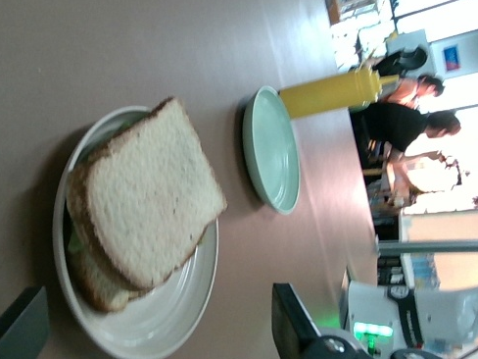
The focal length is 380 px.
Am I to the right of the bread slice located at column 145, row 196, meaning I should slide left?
Yes.
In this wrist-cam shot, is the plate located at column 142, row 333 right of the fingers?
No.
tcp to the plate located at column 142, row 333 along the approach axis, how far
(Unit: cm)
12.5 cm forward.
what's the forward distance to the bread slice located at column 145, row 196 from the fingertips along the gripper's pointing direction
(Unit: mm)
108 mm or so.
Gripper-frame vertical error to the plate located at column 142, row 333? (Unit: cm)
Move the gripper 9.4 cm down.
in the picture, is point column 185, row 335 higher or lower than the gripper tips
In the picture, point column 185, row 335 appears lower than the gripper tips.
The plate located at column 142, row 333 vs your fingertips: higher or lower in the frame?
The plate located at column 142, row 333 is lower in the frame.
